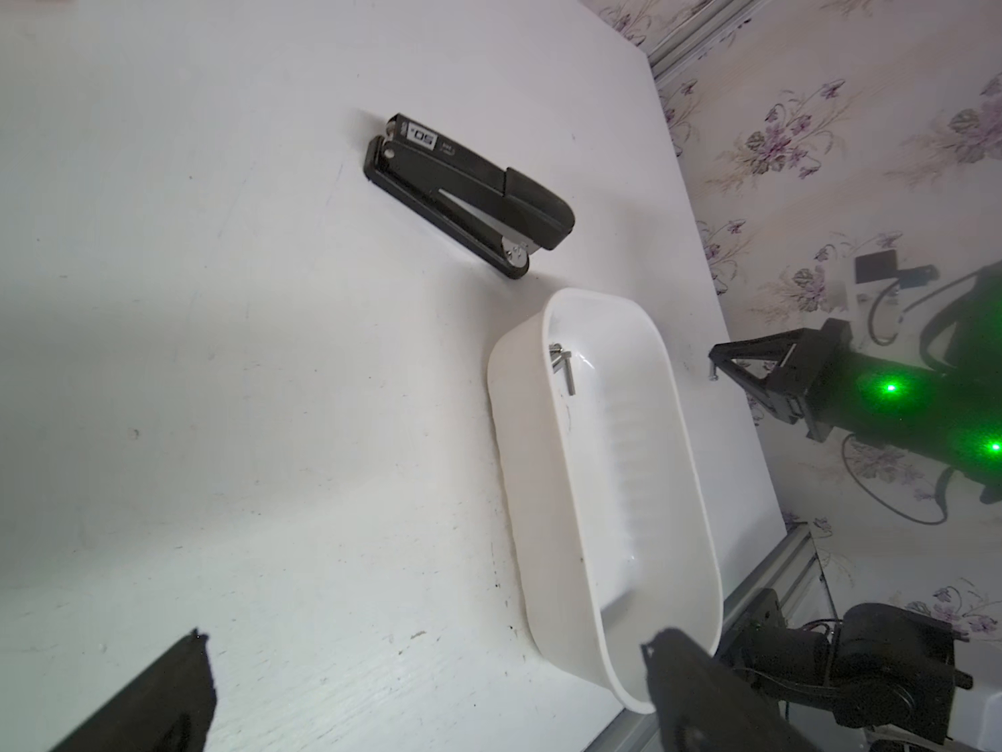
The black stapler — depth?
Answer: 0.313 meters
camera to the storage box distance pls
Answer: 0.309 meters
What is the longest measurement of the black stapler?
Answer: 0.143 meters
